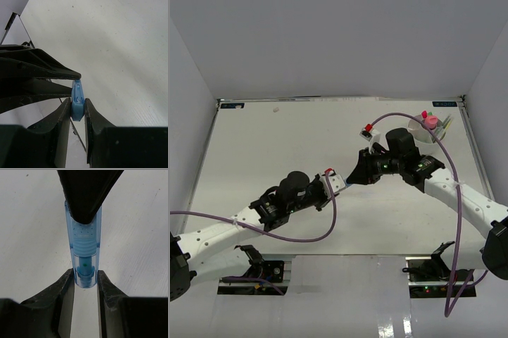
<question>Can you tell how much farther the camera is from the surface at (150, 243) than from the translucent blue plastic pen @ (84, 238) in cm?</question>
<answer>15.9</answer>
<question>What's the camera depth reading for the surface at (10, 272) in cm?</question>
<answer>35.2</answer>
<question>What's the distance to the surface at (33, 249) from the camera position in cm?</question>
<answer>35.2</answer>
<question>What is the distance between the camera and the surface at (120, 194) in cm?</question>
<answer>32.9</answer>
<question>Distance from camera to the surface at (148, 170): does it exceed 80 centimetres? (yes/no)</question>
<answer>No</answer>
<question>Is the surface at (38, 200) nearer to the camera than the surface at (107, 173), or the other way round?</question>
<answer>surface at (107, 173)</answer>
